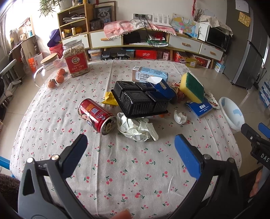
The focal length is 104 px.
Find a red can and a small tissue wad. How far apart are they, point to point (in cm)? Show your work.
Red can: at (97, 116), depth ~ 19.9 cm
Small tissue wad: at (180, 117), depth ~ 24.5 cm
Offset across the image ~ 19.5 cm
Depth offset = 24.5 - 19.9 = 4.6 cm
Distance = sqrt(offset across the image**2 + depth offset**2) = sqrt(19.5**2 + 4.6**2) = 20.0 cm
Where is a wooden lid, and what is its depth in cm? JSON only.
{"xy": [48, 58], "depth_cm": 28.6}
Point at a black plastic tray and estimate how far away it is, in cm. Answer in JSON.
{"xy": [140, 99], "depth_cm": 20.1}
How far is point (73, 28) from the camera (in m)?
0.87
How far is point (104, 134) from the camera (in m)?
0.21
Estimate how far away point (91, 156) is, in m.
0.19
